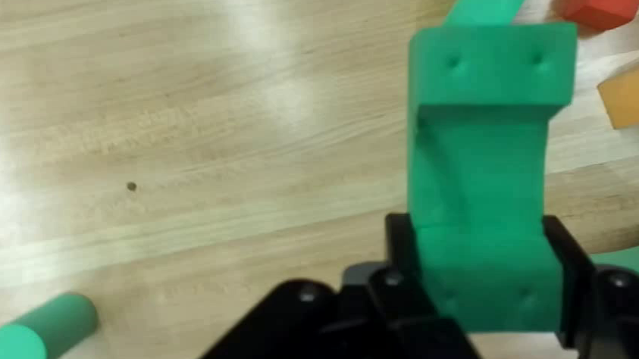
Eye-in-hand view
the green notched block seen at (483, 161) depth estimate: 14.8 centimeters
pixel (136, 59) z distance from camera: 40.7 centimeters
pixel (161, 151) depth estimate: 41.0 centimeters
